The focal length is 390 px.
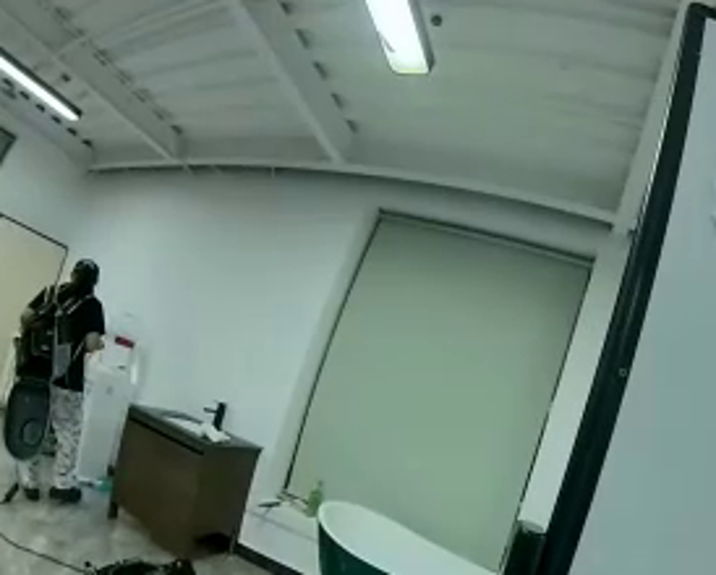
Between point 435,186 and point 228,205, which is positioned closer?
point 435,186

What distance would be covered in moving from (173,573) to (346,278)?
204.1 centimetres

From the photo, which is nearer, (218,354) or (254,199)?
(218,354)

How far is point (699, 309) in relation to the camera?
20.6 centimetres

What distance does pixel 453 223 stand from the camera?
2.773 metres

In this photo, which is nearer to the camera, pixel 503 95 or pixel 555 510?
pixel 555 510

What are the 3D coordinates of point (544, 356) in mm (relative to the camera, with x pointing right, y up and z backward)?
(1083, -372, -2156)

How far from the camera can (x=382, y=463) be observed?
232.3cm

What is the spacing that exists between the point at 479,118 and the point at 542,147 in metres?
0.407

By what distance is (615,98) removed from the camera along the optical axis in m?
1.712

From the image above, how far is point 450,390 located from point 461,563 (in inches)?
40.68

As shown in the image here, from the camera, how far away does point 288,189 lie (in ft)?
11.507

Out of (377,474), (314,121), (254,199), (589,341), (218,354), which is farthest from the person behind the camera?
(254,199)

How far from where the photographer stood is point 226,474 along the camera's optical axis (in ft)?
7.940

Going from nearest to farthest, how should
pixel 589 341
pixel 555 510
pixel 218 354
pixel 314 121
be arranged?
pixel 555 510 < pixel 589 341 < pixel 314 121 < pixel 218 354

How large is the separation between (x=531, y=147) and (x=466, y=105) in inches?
17.98

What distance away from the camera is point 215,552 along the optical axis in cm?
232.7

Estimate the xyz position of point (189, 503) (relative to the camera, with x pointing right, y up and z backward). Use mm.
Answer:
(-1098, -1180, -2249)

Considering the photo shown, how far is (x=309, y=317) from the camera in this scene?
291.2cm

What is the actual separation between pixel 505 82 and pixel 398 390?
1.862 metres

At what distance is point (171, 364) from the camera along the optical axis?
11.010 ft

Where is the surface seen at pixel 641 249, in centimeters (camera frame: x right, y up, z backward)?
(19.1, 4.0, -23.8)

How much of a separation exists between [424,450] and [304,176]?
2.379m
